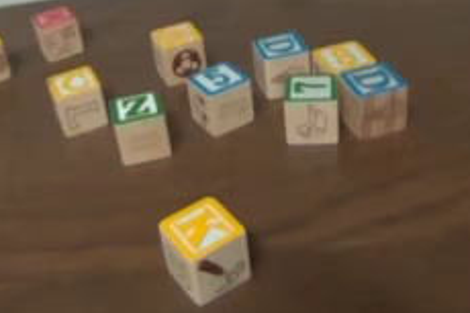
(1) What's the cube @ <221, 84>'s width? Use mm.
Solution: 38
